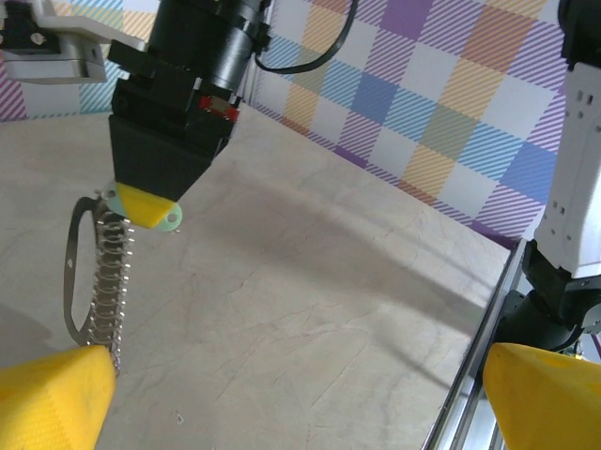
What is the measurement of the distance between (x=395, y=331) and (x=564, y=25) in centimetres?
32.3

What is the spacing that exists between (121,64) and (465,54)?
683mm

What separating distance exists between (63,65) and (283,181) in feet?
1.510

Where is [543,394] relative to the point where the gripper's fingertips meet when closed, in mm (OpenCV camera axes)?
(49, -2, -20)

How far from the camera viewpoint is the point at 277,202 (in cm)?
57.9

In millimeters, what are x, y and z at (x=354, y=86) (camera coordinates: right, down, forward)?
(132, -313, 821)

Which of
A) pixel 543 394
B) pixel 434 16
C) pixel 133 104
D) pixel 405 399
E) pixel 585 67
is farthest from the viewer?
pixel 434 16

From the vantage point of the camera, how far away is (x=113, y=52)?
0.167 m

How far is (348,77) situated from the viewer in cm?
82.3

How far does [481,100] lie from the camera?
68.1 centimetres

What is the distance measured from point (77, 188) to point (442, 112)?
654 mm

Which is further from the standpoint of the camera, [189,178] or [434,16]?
[434,16]

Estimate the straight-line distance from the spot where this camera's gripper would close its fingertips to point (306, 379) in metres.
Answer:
0.272

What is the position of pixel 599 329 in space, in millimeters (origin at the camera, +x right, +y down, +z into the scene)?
(313, 106, 376)

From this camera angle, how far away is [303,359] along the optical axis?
1.177 ft

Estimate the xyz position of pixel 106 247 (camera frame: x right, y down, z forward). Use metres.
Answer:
(-0.120, 0.014, 0.233)

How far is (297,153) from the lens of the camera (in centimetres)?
75.3

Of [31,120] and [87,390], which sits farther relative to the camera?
[31,120]

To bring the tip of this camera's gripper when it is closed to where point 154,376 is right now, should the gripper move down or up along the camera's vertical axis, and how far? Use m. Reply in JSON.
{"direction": "down", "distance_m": 0.091}

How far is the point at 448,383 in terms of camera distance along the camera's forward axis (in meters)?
0.380

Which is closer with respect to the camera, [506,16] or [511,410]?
[511,410]

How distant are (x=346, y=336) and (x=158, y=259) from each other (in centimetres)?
22.6

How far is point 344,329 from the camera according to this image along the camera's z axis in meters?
0.404

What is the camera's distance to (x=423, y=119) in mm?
754

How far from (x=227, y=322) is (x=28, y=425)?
1.025 feet

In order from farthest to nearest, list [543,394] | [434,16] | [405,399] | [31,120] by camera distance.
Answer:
[434,16]
[31,120]
[405,399]
[543,394]

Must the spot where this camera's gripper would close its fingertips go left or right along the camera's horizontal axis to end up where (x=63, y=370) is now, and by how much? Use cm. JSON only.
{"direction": "left", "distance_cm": 5.0}
